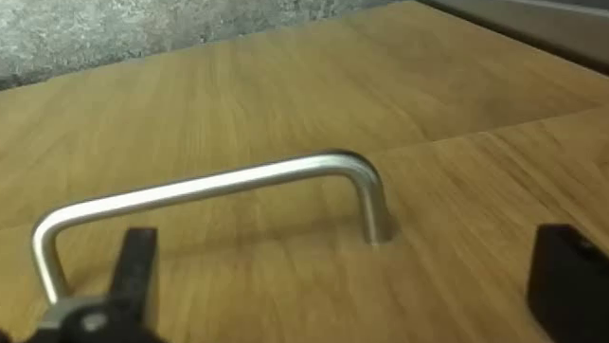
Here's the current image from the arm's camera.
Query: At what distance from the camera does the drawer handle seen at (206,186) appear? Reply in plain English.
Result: Along the camera's viewing axis, the drawer handle seen at (206,186) is 20.9 cm out.
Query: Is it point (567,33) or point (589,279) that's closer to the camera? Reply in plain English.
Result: Of point (567,33) and point (589,279), the shallower in depth is point (589,279).
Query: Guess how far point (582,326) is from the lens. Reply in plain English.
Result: Along the camera's viewing axis, point (582,326) is 14.8 cm out.
